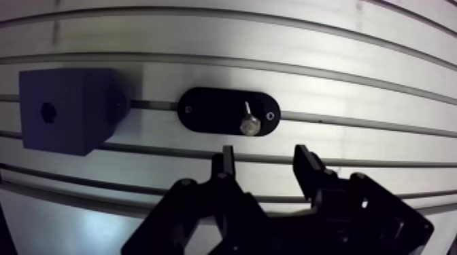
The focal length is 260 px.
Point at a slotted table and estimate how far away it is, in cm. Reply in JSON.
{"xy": [353, 81], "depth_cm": 26.8}
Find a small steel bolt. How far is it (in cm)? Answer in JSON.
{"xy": [249, 123], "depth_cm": 21.7}
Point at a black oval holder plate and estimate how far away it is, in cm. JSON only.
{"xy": [228, 112], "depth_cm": 25.6}
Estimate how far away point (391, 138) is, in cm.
28.0
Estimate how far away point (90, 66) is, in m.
0.256
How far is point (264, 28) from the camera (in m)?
0.248
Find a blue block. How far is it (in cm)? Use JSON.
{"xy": [64, 108], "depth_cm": 19.4}
